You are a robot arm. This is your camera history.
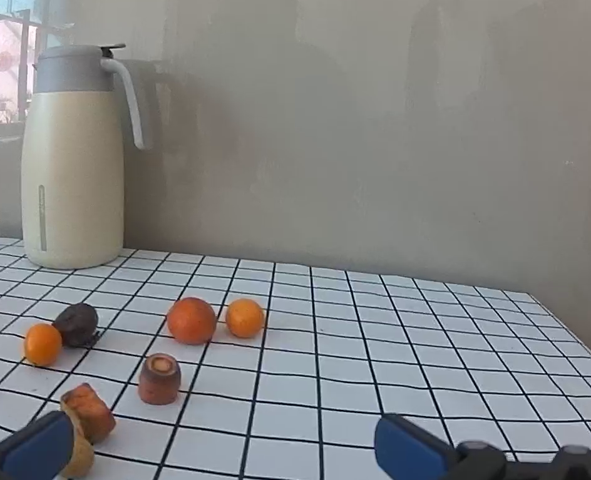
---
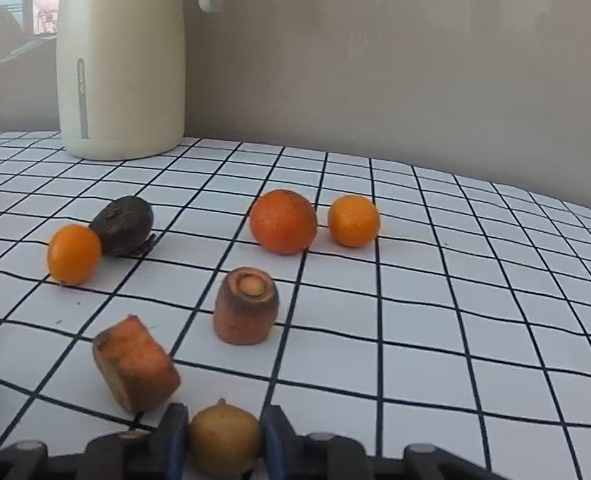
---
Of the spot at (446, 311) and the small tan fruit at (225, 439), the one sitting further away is the spot at (446, 311).
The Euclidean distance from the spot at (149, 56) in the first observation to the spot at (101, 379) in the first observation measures 0.454 m.
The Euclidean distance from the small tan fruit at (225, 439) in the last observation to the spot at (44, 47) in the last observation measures 0.593 m.
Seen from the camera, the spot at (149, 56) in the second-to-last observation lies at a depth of 0.587 m.
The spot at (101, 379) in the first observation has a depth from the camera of 0.315 m.
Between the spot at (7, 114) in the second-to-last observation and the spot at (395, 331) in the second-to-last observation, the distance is 0.628 m.
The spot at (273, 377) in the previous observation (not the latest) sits 0.353 m from the camera.
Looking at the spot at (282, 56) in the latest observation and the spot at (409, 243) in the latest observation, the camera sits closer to the spot at (409, 243) in the latest observation.
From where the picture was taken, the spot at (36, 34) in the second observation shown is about 0.511 m away.
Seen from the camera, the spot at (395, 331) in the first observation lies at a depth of 0.465 m.
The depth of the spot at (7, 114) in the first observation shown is 0.602 m.
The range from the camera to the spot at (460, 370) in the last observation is 0.214 m.
